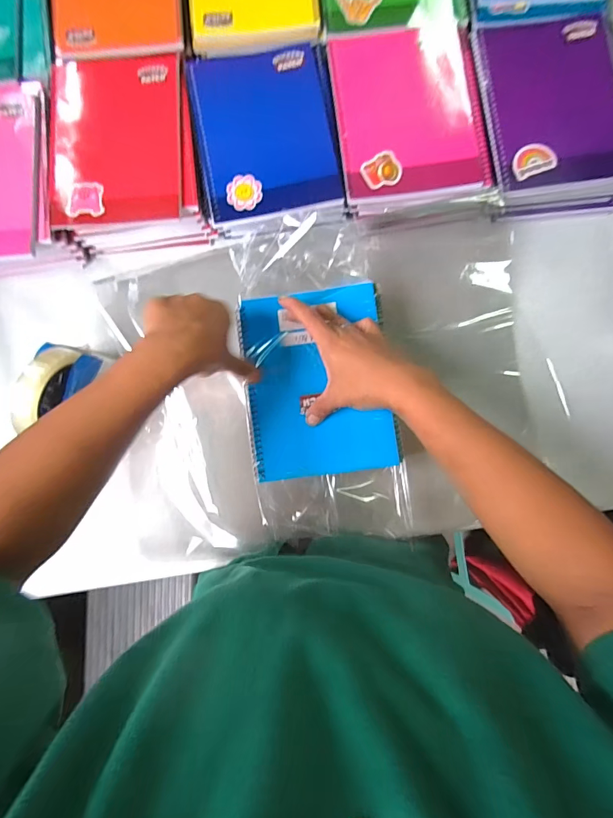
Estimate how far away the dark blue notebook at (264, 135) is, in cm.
45.1
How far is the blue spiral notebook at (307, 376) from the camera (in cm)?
42.7
